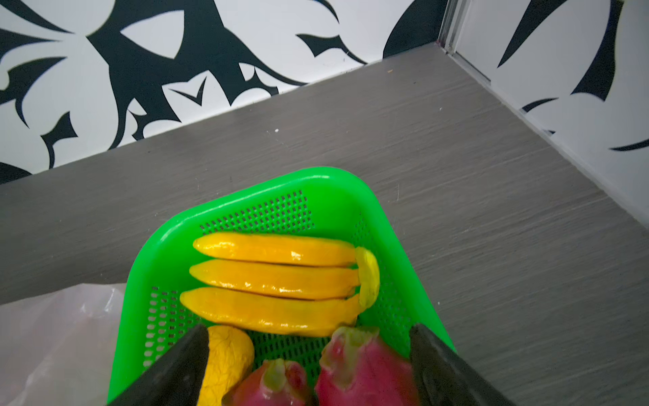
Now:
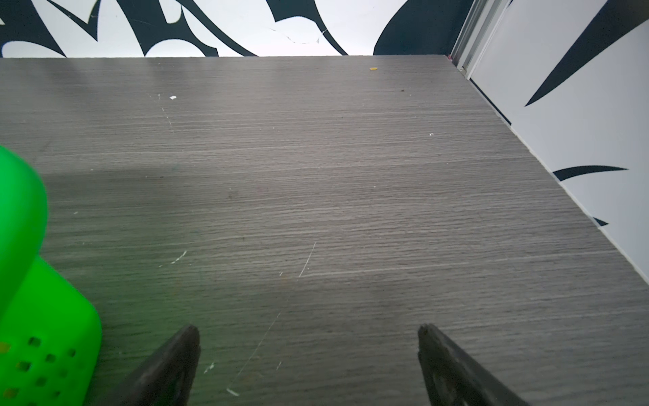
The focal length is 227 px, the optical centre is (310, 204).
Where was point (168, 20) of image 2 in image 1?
[246, 79]
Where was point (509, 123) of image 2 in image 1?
[489, 81]
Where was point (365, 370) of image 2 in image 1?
[440, 224]
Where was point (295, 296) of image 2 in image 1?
[400, 207]
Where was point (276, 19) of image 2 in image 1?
[315, 55]
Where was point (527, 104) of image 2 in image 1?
[499, 65]
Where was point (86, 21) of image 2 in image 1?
[196, 96]
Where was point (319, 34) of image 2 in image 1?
[344, 55]
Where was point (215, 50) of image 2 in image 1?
[276, 88]
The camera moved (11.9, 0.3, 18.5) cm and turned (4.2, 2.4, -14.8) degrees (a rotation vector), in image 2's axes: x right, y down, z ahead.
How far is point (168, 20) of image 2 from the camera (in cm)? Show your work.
Match in image 1: (246, 79)
Lens distortion: small, but non-square pixels can throw off triangulation
Depth by eye ≈ 34.9 cm
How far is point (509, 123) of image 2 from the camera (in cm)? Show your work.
Match in image 1: (489, 81)
Lens distortion: small, but non-square pixels can throw off triangulation
Depth by eye ≈ 34.3 cm
